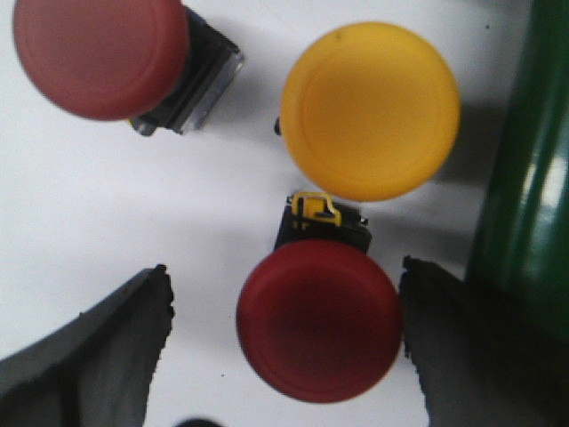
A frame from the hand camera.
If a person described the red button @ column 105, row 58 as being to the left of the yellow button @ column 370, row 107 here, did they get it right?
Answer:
yes
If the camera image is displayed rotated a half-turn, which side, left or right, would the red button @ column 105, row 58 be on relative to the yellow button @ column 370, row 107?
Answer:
right
